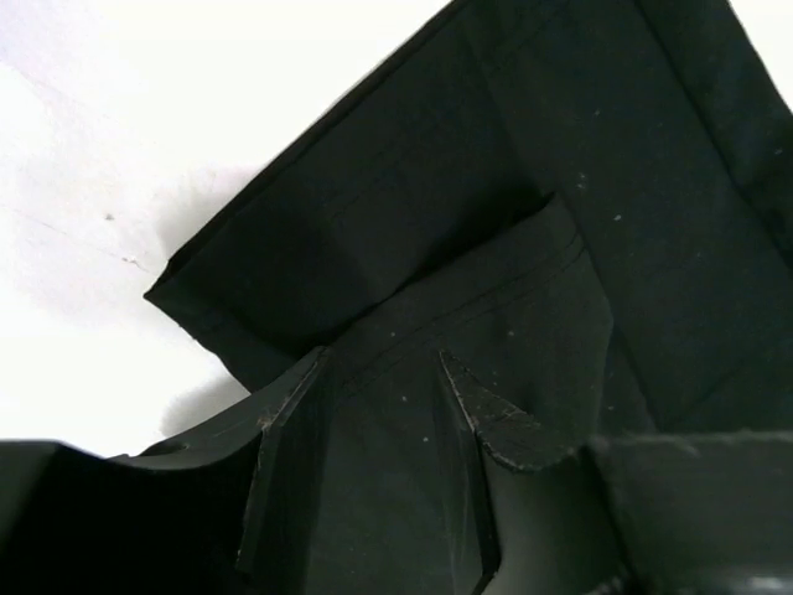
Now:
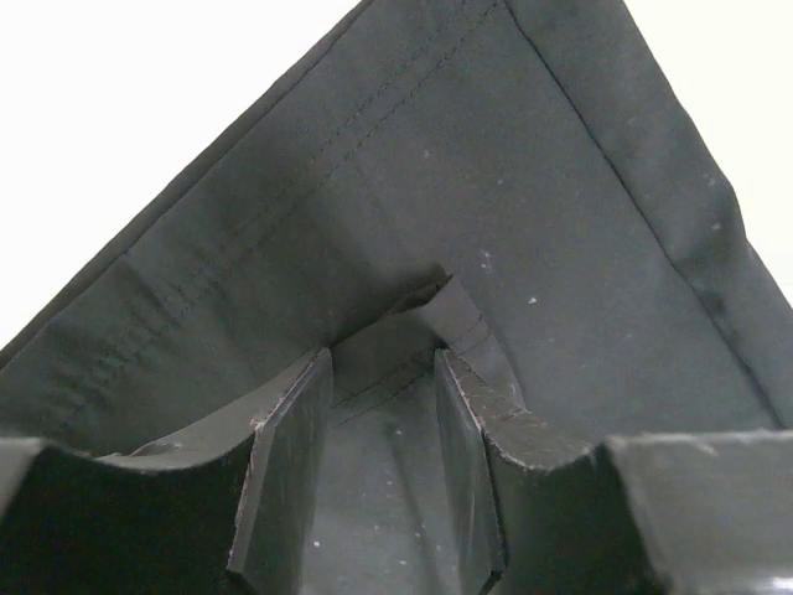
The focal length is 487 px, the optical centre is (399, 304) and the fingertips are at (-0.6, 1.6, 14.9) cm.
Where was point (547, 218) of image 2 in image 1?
[634, 146]
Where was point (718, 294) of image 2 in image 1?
[779, 212]
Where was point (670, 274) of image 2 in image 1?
[736, 198]
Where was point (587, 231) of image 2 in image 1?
[667, 158]
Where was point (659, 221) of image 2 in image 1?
[728, 148]
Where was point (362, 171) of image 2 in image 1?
[491, 99]
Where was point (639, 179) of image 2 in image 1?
[714, 111]
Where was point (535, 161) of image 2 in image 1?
[628, 96]
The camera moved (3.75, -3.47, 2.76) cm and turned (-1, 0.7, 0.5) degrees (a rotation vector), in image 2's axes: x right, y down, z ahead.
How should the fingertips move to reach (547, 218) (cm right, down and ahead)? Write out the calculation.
Same point in image 1: (634, 146)
Lens distortion: small
With the camera's turn undone = (634, 146) rotated by (1, -0.7, -0.5) degrees = (627, 135)
Disparity in y = 135 − 218 = -83 px
Pixels from centre = 135 − 304 = -169 px
Depth = (focal length × move down − pixels from centre × move ahead) / disparity = (487 × (-3.47) − (-169) × 2.76) / (-83) = (-1689.89 − (-466.44)) / (-83) = -1223.45 / (-83) = 14.7 cm
Right of the camera = (x − centre x) × depth / focal length = (547 − 399) × 14.7 / 487 = 4.5 cm
Down from the camera = (y − centre y) × depth / focal length = (218 − 304) × 14.7 / 487 = -2.6 cm
From the fingertips = (right, down, depth) − fingertips = (4.5, -2.6, 14.7) − (-0.6, 1.6, 14.9) = (5.1, -4.2, -0.2) cm
Between the fingers? no
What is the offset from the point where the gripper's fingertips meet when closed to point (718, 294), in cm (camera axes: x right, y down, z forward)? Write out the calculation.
Same point in image 1: (779, 212)
Lens distortion: small
With the camera's turn undone = (779, 212) rotated by (1, -0.7, -0.5) degrees = (770, 201)
Disparity in y = 201 − 294 = -93 px
Pixels from centre = 201 − 304 = -103 px
Depth = (focal length × move down − pixels from centre × move ahead) / disparity = (487 × (-3.47) − (-103) × 2.76) / (-93) = (-1689.89 − (-284.28)) / (-93) = -1405.61 / (-93) = 15.1 cm
Right of the camera = (x − centre x) × depth / focal length = (718 − 399) × 15.1 / 487 = 9.9 cm
Down from the camera = (y − centre y) × depth / focal length = (294 − 304) × 15.1 / 487 = -0.3 cm
From the fingertips = (right, down, depth) − fingertips = (9.9, -0.3, 15.1) − (-0.6, 1.6, 14.9) = (10.5, -1.9, 0.2) cm
Between the fingers? no
